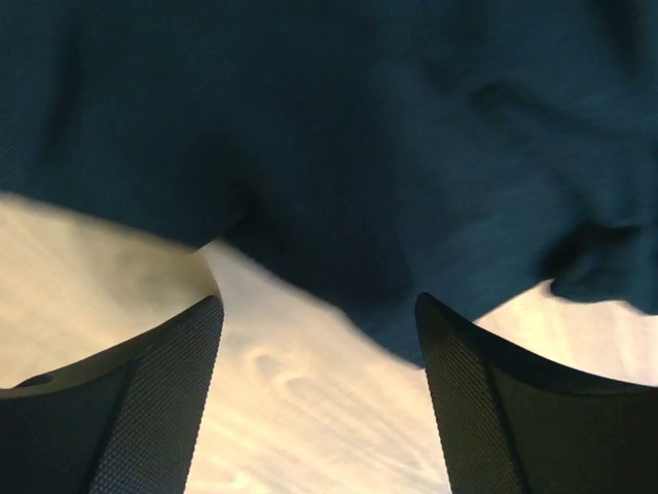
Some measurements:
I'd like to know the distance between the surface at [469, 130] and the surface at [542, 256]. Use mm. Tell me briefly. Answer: Taking depth into account, the surface at [469, 130] and the surface at [542, 256] are 78 mm apart.
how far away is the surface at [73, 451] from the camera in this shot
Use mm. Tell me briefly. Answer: Measured from the camera, the surface at [73, 451] is 66 mm away.
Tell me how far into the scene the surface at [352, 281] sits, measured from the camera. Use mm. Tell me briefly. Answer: The distance between the lens and the surface at [352, 281] is 155 mm.
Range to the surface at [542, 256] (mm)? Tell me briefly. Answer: The range from the camera to the surface at [542, 256] is 177 mm.
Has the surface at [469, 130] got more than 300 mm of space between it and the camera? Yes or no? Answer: No
